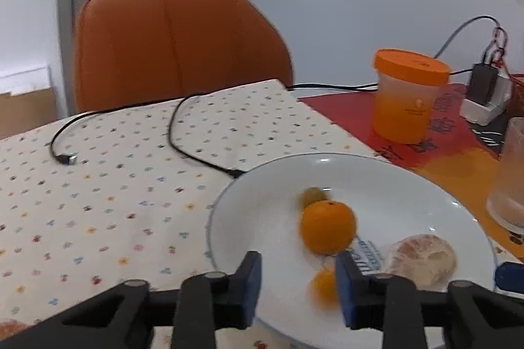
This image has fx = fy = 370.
**Splitting the image down the middle and listing items per half, on which half's list, left or right, does the orange-lidded jar appear?**
Right.

**When the orange-lidded jar and the larger orange @ (327, 227) are slid together sideways, which edge of the larger orange @ (327, 227) makes contact, right or left?**
Right.

**Which fits the blank to make this true, closer to or farther from: 'the orange-lidded jar is ___ the camera than the larger orange @ (327, 227)'?**
Farther from.

**If each object's y is its pixel distance from the top edge of the image, which is nearer zero, the orange-lidded jar or the larger orange @ (327, 227)?**
The orange-lidded jar.

**Suppose one were moved onto the camera's line of sight to the other, both keeping their distances. Which of the orange-lidded jar or the larger orange @ (327, 227) would do the blocking?**
The larger orange.

